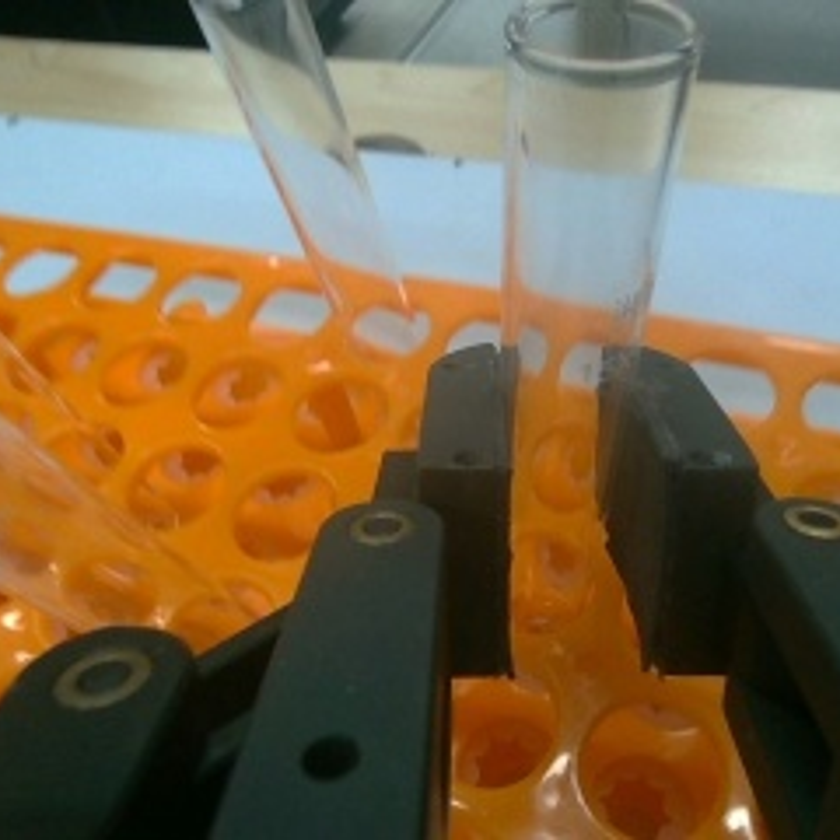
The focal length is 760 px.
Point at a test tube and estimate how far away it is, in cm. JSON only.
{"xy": [337, 197], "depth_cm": 12.8}
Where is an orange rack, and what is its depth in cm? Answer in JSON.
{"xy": [197, 355], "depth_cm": 15.7}
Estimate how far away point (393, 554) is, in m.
0.070
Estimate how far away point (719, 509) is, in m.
0.078
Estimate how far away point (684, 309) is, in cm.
22.0
